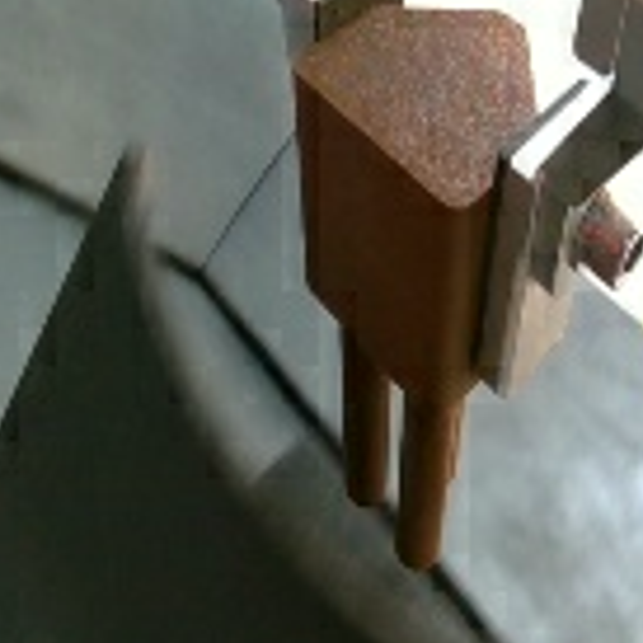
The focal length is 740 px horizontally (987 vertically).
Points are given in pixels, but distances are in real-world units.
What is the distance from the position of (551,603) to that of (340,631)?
24.8 centimetres

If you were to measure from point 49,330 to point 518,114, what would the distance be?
105mm

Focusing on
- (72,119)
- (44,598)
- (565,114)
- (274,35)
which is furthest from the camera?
(274,35)

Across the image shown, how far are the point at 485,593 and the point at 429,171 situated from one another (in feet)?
0.828

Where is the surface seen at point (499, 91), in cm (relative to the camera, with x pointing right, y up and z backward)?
(3.0, 2.9, -12.3)

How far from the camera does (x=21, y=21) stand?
382mm

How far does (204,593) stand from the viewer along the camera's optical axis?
0.413 ft

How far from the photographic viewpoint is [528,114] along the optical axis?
0.392 feet

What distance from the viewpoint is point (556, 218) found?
10.5 centimetres

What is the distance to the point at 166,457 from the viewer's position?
13.7cm

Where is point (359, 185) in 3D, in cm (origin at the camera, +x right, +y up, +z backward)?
(0.6, 1.6, -12.1)

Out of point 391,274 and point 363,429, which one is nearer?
point 391,274

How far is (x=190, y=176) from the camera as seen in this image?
46.6 centimetres

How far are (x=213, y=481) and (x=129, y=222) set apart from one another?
4.9 cm

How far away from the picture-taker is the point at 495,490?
1.195 feet

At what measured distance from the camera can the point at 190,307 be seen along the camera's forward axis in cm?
42.5

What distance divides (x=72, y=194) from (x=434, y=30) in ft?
0.992

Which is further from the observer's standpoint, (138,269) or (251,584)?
(138,269)

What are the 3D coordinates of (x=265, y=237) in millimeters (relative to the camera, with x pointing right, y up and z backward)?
(-35, 40, -486)

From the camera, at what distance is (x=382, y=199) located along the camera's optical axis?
0.386 feet

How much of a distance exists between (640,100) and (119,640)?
0.366ft

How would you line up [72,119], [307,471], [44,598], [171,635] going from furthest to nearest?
[72,119] → [307,471] → [44,598] → [171,635]
